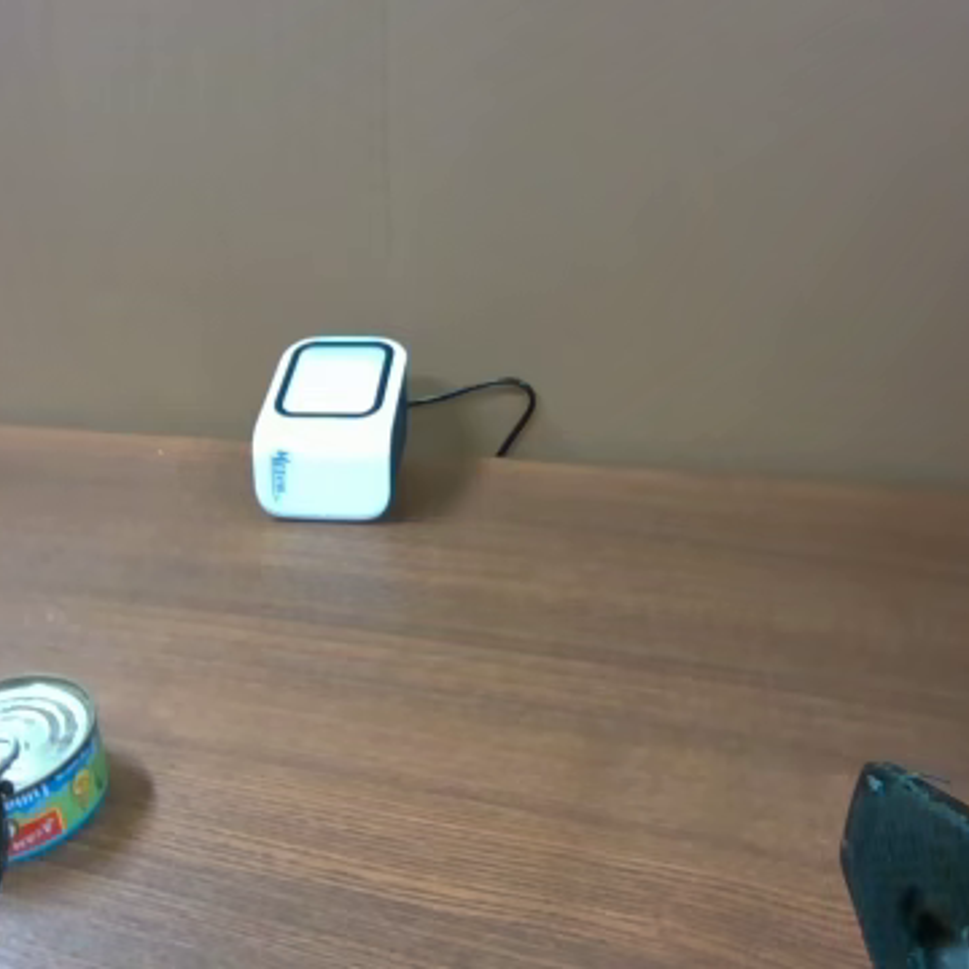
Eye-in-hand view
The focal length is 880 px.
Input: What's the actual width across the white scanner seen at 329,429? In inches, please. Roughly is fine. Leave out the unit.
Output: 4
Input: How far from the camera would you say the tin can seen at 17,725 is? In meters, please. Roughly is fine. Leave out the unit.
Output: 0.34
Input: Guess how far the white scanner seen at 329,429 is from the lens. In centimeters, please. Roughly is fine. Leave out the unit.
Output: 55
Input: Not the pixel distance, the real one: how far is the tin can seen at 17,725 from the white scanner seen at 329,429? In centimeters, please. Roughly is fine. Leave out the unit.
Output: 26
